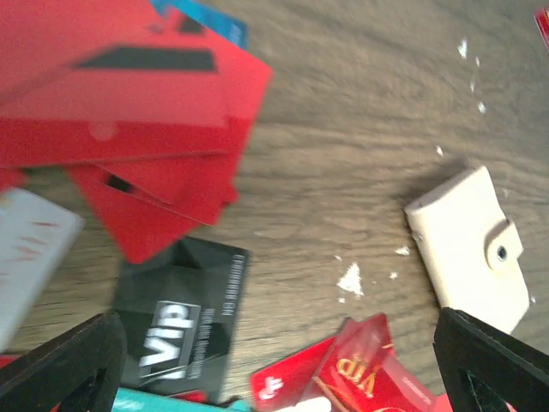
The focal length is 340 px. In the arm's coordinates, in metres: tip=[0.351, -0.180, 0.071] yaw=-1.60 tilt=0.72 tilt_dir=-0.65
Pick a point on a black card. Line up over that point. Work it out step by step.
Black card: pixel (176, 300)
Going straight down, the gripper lands at: (219, 304)
Gap right in the picture ≈ -0.018 m
Gap up in the picture ≈ 0.002 m
Picture right, in the arm's axes = (cos(yaw), sin(yaw)) = (cos(-1.60), sin(-1.60)) = (-0.029, -1.000)
Picture up, in the arm's axes = (-sin(yaw), cos(yaw)) = (1.000, -0.029)
Move = gap right × picture right + gap up × picture up = -0.018 × (-0.029, -1.000) + 0.002 × (1.000, -0.029) = (0.003, 0.018) m
Goal = tip + move = (0.351, -0.180) + (0.003, 0.018) = (0.354, -0.162) m
Distance to move = √(0.003² + 0.018²) = 0.018 m
Already lined up (within 0.02 m)? 0.018 < 0.02, so yes
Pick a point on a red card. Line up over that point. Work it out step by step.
Red card: pixel (279, 384)
Going straight down, the gripper lands at: (219, 304)
Gap right in the picture ≈ 0.029 m
Gap up in the picture ≈ -0.039 m
Picture right, in the arm's axes = (cos(yaw), sin(yaw)) = (cos(-1.60), sin(-1.60)) = (-0.029, -1.000)
Picture up, in the arm's axes = (-sin(yaw), cos(yaw)) = (1.000, -0.029)
Move = gap right × picture right + gap up × picture up = 0.029 × (-0.029, -1.000) + (-0.039) × (1.000, -0.029) = (-0.040, -0.028) m
Goal = tip + move = (0.351, -0.180) + (-0.040, -0.028) = (0.311, -0.208) m
Distance to move = √((-0.040)² + (-0.028)²) = 0.049 m
Already lined up (within 0.02 m)? 0.049 ≥ 0.02, so no
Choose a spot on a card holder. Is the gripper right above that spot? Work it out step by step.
Card holder: pixel (469, 245)
Going straight down, the gripper lands at: (219, 304)
Gap right in the picture ≈ 0.149 m
Gap up in the picture ≈ 0.025 m
Picture right, in the arm's axes = (cos(yaw), sin(yaw)) = (cos(-1.60), sin(-1.60)) = (-0.029, -1.000)
Picture up, in the arm's axes = (-sin(yaw), cos(yaw)) = (1.000, -0.029)
Move = gap right × picture right + gap up × picture up = 0.149 × (-0.029, -1.000) + 0.025 × (1.000, -0.029) = (0.021, -0.150) m
Goal = tip + move = (0.351, -0.180) + (0.021, -0.150) = (0.372, -0.330) m
Distance to move = √(0.021² + (-0.150)²) = 0.151 m
Lined up (within 0.02 m)? 0.151 ≥ 0.02, so no
